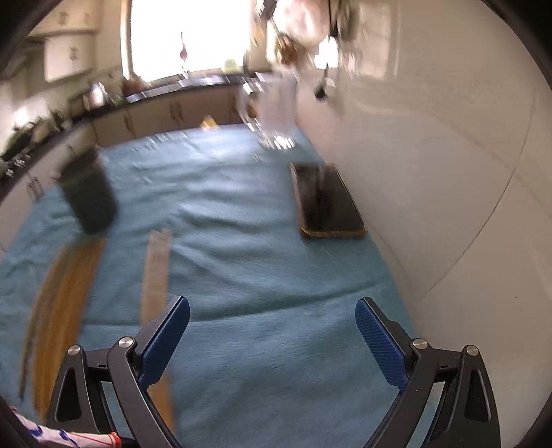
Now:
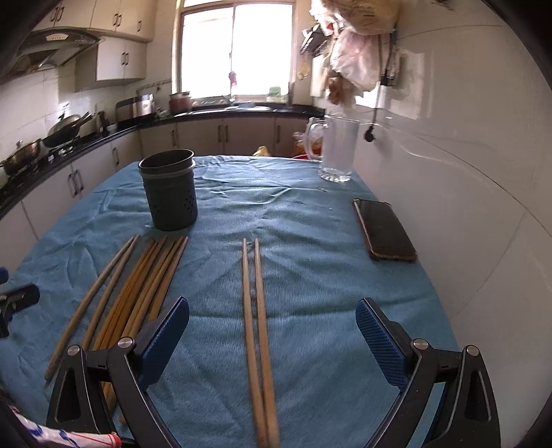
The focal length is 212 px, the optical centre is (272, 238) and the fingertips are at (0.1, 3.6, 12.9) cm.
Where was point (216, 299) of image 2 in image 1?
[124, 306]
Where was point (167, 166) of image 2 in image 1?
[72, 170]
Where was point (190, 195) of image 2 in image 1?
[104, 193]
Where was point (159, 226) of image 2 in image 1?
[86, 230]
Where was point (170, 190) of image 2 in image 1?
[77, 194]
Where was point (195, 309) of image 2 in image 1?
[105, 319]
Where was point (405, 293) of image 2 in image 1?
[345, 281]
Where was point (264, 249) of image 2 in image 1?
[176, 241]
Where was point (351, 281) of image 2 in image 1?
[271, 272]
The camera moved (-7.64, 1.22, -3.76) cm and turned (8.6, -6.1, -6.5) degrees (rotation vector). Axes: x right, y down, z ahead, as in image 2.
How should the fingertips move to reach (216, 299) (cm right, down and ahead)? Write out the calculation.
Same point in image 1: (124, 306)
Lens distortion: too large to triangulate
Estimated depth ~ 20.2 cm
Right of the camera ~ -5.6 cm
Down from the camera ~ 6.2 cm
Offset = (right, down, depth) - fingertips = (-5.6, 6.2, 20.2) - (0.1, 3.6, 12.9) = (-5.7, 2.6, 7.3) cm
Would closing now pinch that exact spot? no
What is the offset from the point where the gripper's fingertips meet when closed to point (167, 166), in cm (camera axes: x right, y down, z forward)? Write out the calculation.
Same point in image 1: (72, 170)
Lens distortion: too large to triangulate
Estimated depth ~ 22.8 cm
Right of the camera ~ -13.0 cm
Down from the camera ~ -8.9 cm
Offset = (right, down, depth) - fingertips = (-13.0, -8.9, 22.8) - (0.1, 3.6, 12.9) = (-13.1, -12.5, 9.9) cm
Would closing now pinch that exact spot? no
